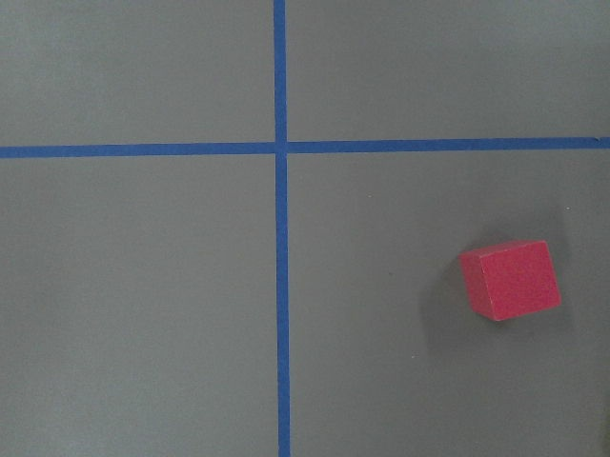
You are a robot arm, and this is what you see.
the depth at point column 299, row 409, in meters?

0.377m

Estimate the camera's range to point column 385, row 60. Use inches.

14.9in

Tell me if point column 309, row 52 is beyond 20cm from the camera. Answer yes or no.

yes

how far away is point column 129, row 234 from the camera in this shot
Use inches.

15.0in

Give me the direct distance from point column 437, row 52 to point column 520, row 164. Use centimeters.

11.8cm

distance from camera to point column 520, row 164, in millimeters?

376mm

